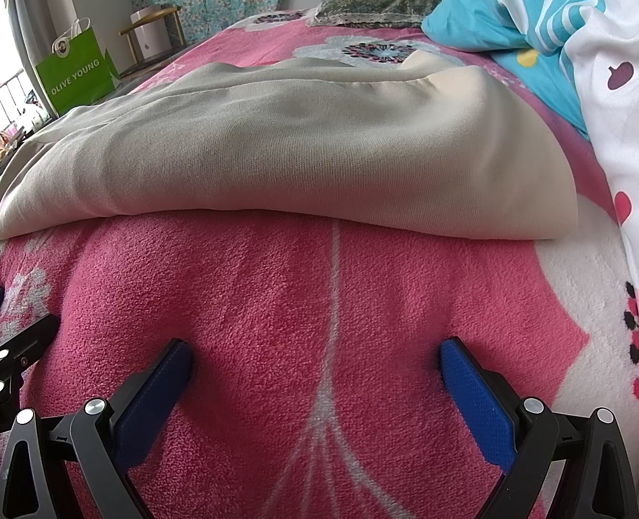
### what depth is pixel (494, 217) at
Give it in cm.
13.1 centimetres

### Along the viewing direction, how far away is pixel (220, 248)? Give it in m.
0.137 metres

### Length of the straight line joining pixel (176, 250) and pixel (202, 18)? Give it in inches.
94.8 inches

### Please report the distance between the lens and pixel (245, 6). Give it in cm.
155.5 centimetres

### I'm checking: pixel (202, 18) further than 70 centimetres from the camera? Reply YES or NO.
YES

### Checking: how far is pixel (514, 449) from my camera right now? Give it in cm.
5.6 centimetres

